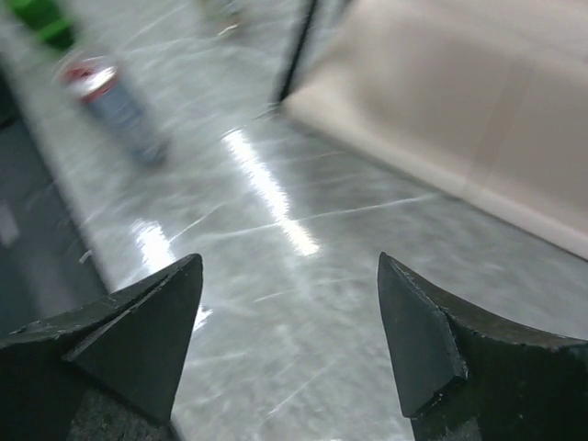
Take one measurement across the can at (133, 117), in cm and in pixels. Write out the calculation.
Actual size ≈ 13.7 cm
Edges: (76, 60), (166, 150)
Size in the image = √((166 - 76)² + (150 - 60)²) = 127 px
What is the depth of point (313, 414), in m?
0.340
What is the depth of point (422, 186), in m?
0.416
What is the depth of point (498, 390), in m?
0.058
